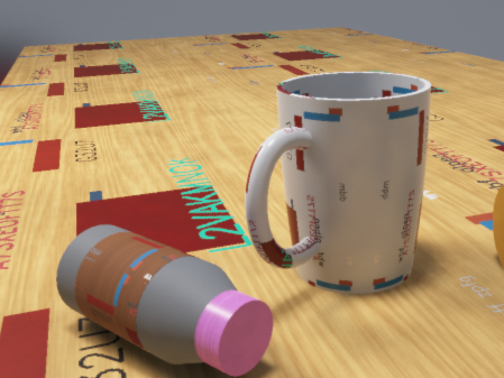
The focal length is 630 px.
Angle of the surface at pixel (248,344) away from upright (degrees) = 0
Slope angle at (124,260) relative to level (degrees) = 27
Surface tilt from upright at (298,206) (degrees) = 4
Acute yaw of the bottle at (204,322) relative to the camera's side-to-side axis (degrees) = 44
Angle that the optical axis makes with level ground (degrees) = 20
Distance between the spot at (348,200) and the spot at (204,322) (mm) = 93
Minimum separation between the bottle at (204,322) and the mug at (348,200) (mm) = 19
